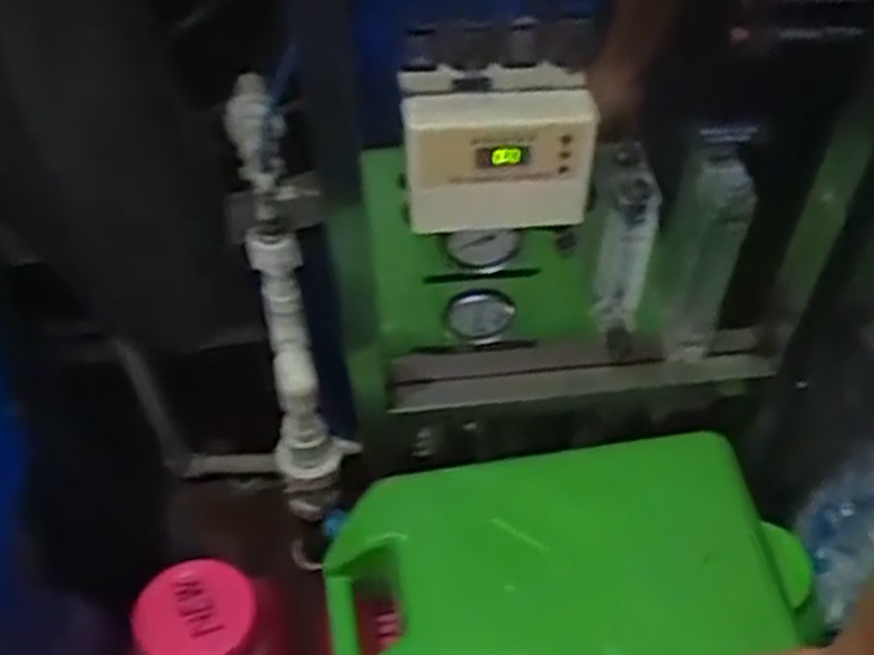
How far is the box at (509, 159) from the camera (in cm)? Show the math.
Edge pixels: (404, 147), (595, 147)
Real size ≈ 14.1 cm
Size in pixels = 595 - 404 = 191 px
Focal length ≈ 960 px
Depth = focal length × real size / size in pixels = 960 × 14.1 / 191 = 70.9 cm
